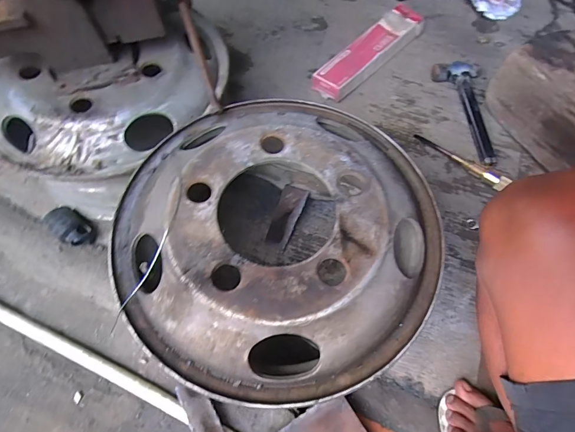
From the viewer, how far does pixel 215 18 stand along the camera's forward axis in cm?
96.0

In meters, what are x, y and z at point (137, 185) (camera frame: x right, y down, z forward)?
(-0.218, -0.044, 0.496)

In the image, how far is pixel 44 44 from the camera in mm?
503

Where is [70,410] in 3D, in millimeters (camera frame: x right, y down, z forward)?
(-332, 298, 521)

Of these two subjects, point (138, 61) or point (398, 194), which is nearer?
point (398, 194)

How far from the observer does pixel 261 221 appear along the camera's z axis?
65.5cm

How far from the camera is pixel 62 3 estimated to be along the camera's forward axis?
453 mm

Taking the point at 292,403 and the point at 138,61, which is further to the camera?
the point at 138,61

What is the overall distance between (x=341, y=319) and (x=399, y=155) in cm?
27.3

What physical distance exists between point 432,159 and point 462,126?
12.0 centimetres

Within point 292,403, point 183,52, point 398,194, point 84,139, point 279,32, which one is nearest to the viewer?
point 292,403

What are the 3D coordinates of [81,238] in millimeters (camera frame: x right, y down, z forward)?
(-377, 42, 625)

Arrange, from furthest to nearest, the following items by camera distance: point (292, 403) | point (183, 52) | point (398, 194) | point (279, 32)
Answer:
1. point (279, 32)
2. point (183, 52)
3. point (398, 194)
4. point (292, 403)

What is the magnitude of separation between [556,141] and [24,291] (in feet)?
3.28

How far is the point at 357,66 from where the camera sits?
826 millimetres

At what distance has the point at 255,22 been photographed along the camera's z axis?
3.069 ft

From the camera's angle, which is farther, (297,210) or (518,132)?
(518,132)

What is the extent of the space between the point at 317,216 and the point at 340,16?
624mm

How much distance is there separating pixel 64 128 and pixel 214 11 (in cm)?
63.9

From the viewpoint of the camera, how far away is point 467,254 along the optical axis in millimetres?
625

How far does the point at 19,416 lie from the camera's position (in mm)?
520

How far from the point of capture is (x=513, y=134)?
0.73m

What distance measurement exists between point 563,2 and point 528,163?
62.0 centimetres
